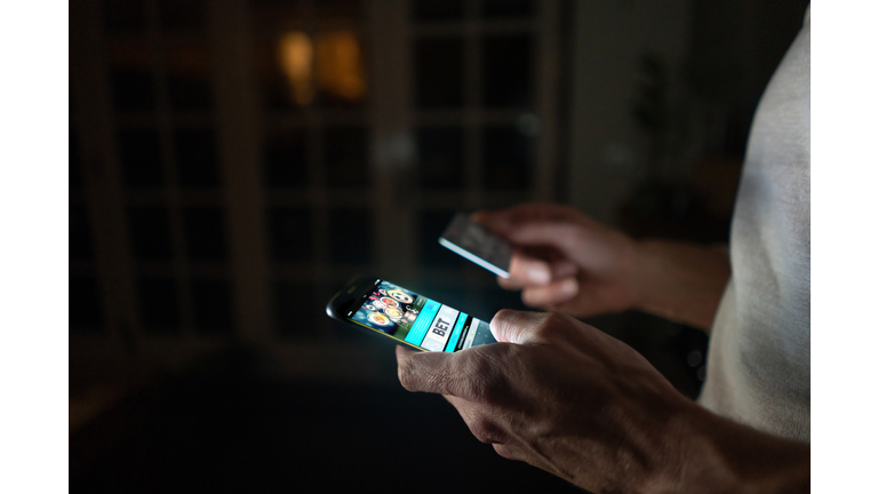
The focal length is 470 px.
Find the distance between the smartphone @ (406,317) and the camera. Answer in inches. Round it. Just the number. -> 12
